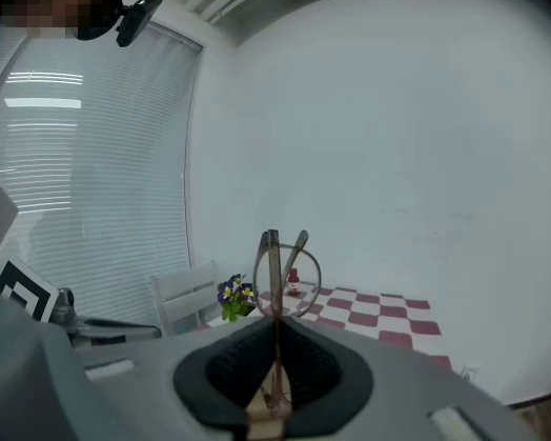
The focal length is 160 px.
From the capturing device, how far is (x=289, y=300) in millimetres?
535

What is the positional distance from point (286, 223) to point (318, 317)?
438 mm

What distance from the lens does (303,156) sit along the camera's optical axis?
0.693m

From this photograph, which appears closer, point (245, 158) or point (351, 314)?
point (351, 314)

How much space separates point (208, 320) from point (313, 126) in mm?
1167

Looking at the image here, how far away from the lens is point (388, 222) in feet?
1.644

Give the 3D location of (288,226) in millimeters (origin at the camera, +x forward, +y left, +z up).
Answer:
(739, -62, -29)

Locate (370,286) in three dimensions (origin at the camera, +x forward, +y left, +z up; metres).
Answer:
(0.528, -0.373, -0.252)

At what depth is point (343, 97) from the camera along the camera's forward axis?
575mm

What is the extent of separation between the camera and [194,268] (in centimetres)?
74.5

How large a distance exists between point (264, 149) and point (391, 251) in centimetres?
74.5

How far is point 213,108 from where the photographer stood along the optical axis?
0.903 meters

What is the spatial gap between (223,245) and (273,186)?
47.3cm

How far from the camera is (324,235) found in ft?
2.118

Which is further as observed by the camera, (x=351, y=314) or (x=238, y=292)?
(x=351, y=314)

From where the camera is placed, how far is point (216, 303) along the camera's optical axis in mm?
843

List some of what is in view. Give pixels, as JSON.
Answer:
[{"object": "glasses", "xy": [280, 268]}]

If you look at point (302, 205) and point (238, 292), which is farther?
point (302, 205)
